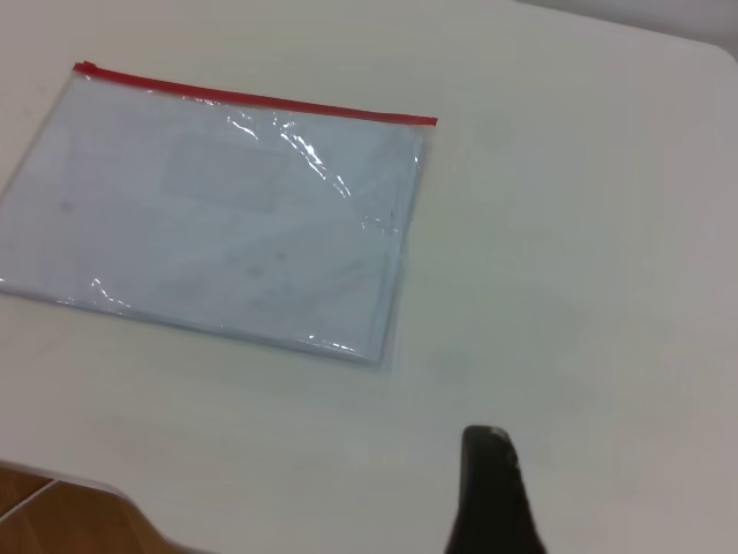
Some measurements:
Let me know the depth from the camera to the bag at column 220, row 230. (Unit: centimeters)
54.9 cm or so.
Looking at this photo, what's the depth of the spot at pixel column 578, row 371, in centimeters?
About 51.1 cm.
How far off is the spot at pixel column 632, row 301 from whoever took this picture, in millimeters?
Roughly 545 mm.
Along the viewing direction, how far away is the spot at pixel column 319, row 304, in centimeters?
52.3 cm, roughly.
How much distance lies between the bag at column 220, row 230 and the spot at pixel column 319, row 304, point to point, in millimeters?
It comes to 101 mm.
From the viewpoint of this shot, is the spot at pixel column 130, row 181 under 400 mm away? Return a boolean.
false
